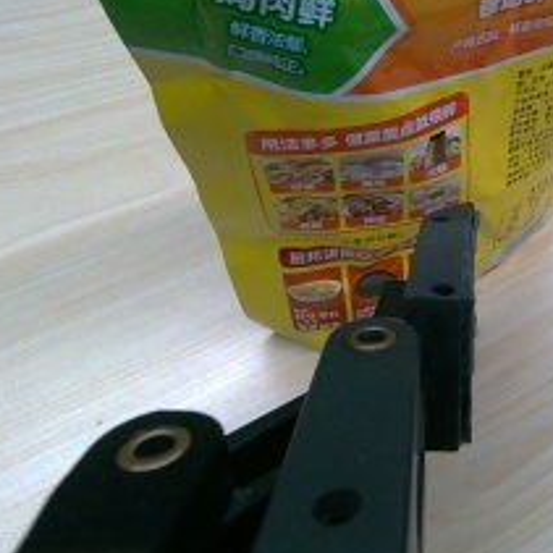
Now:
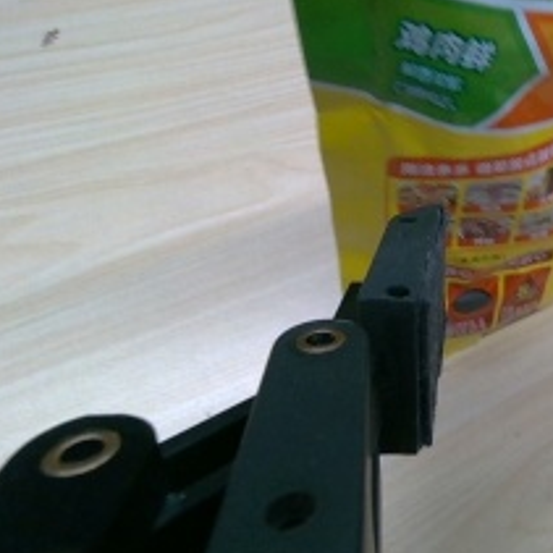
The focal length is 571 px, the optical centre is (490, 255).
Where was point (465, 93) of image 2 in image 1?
[311, 54]
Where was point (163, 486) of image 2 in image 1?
on the gripper
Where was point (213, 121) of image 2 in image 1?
[106, 107]
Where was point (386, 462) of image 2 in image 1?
hidden
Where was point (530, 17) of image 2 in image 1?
out of view
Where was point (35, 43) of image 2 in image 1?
out of view
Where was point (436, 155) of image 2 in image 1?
[297, 128]
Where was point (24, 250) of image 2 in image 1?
out of view
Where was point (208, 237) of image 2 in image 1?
[100, 231]
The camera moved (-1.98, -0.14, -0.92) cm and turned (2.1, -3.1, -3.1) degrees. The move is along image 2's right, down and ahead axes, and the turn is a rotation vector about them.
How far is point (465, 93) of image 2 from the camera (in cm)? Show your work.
Same point in image 1: (311, 54)
Lens distortion: small
Without the rotation = (311, 54) rotated by (-2.1, 3.1, 3.1) degrees = (357, 72)
Parallax in x = 357 - 465 = -108 px
Pixels from centre = 357 - 490 = -133 px
Depth = (focal length × move right - pixels from centre × move ahead) / parallax = (571 × (-1.98) - (-133) × (-0.92)) / (-108) = (-1130.58 - 122.36) / (-108) = -1252.94 / (-108) = 11.6 cm
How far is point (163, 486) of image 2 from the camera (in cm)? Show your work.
Same point in image 1: it moves with the camera, so can't triangulate
Estimated depth ≈ 6.2 cm
